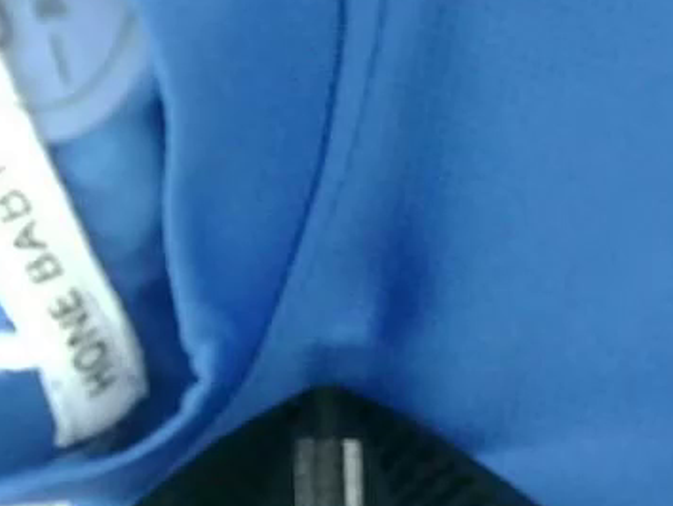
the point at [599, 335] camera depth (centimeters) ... 13.1
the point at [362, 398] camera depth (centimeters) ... 13.0
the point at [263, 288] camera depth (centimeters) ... 11.8
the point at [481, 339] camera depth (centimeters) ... 13.0
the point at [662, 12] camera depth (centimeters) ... 11.3
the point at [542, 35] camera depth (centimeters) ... 11.3
